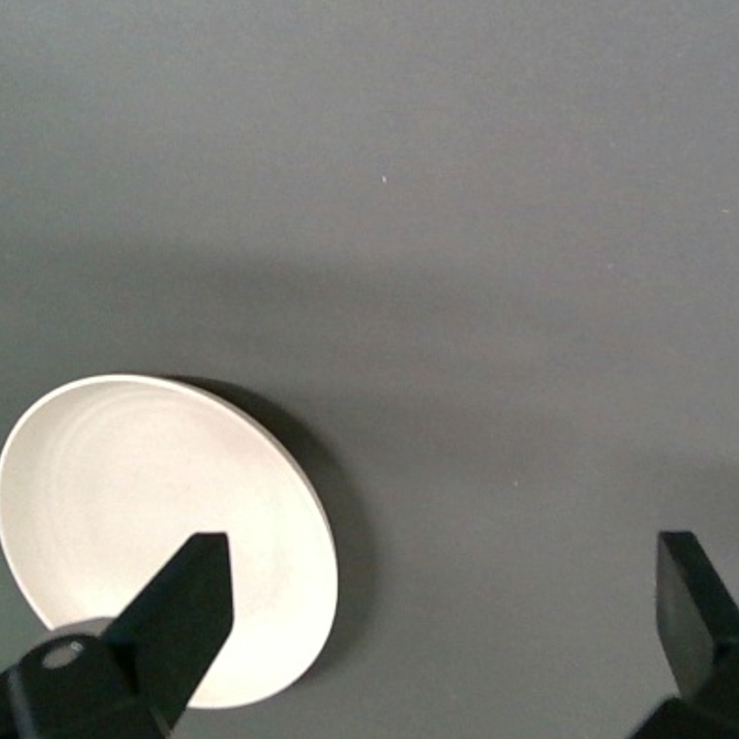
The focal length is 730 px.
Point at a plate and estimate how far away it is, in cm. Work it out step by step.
Location: (120, 466)
Opposite edges: (6, 441), (332, 622)
Size in pixels = sqrt((332 - 6)^2 + (622 - 441)^2) = 373 px
Actual size ≈ 19.6 cm
Distance = focal length * actual size / size in pixels = 730 * 19.6 / 373 = 38.4 cm
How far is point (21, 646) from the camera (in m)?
0.457
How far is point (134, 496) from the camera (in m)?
0.400
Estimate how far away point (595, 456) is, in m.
0.348
